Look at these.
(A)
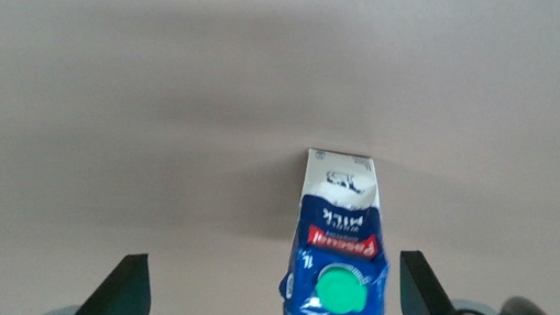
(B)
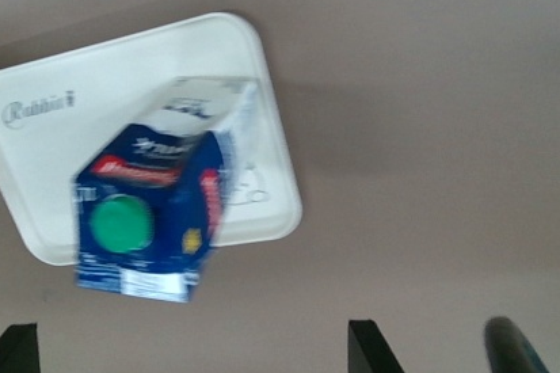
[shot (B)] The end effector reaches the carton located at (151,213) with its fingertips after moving 1.2 in to the left, 0.1 in up and 5.1 in forward.
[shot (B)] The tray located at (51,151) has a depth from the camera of 20.8 in.
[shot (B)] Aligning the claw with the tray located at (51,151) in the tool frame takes 6.5 in to the left and 0.2 in up.
